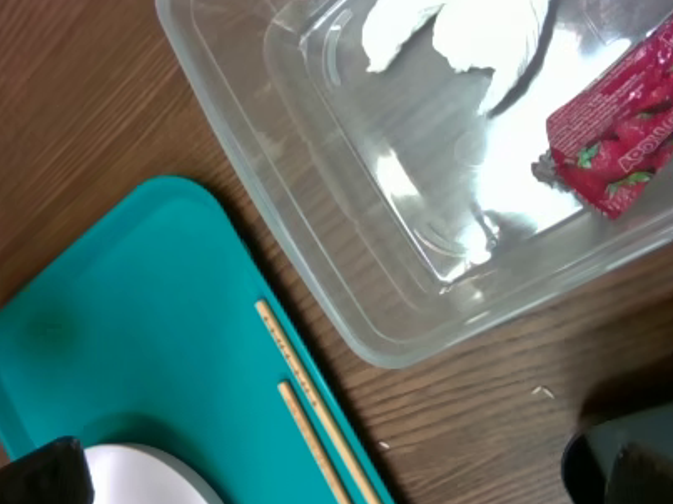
Relative to the fingertips, is the red wrapper at (620, 129) or the wooden stick at (301, 372) nearer?
the red wrapper
How far are the tips of the gripper jaws from the white tissue at (490, 5)? Answer in metres.
0.220 m
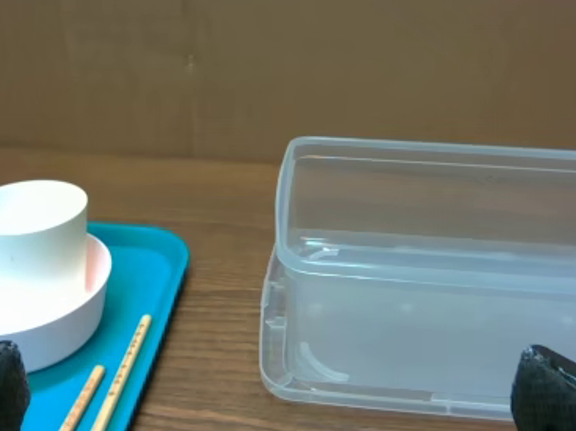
How far are the tips of the gripper jaws from the wooden stick at (102, 420)? Answer in metres.
0.236 m
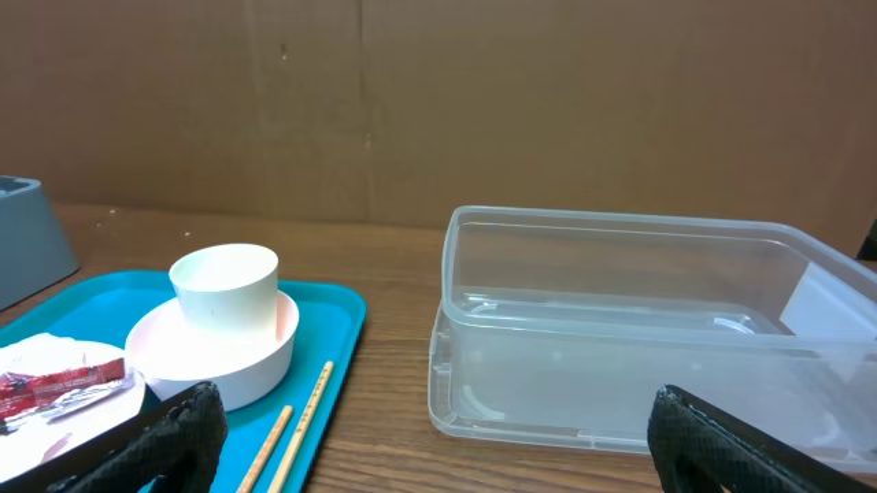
How far are the tips of the gripper jaws from the wooden stick at (284, 467)? Answer in metres.
0.231 m
